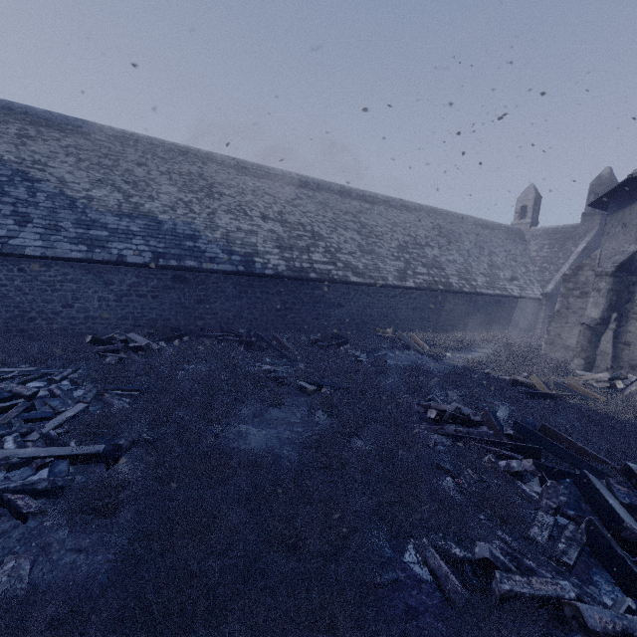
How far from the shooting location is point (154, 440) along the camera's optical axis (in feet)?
16.2

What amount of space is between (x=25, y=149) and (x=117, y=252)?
20.3ft

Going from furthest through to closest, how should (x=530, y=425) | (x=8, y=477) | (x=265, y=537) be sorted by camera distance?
(x=530, y=425), (x=8, y=477), (x=265, y=537)

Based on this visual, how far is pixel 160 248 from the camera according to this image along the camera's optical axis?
11.8m

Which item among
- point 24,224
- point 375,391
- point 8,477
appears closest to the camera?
point 8,477

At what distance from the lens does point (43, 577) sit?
8.62 feet

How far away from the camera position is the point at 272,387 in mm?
7461

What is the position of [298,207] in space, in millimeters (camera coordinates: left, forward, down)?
(1124, 17547, -6114)

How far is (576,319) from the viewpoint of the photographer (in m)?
14.2

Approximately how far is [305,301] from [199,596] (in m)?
12.1

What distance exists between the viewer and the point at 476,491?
447cm

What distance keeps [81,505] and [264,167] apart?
18.7 m

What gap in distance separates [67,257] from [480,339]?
19.4 meters

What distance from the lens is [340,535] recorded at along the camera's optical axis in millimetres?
3342

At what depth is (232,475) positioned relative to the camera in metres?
4.21

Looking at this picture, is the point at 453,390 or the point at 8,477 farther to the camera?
the point at 453,390

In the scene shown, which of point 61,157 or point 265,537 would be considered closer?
point 265,537

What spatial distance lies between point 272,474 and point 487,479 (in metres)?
3.28

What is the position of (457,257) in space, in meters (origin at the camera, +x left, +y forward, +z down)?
(-9.12, 20.92, -4.02)

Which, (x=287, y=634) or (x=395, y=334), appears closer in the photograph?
(x=287, y=634)

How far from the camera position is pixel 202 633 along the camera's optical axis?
7.66 ft

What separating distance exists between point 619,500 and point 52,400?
943 cm

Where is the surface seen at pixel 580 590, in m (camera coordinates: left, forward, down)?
(-2.64, 3.20, 2.74)
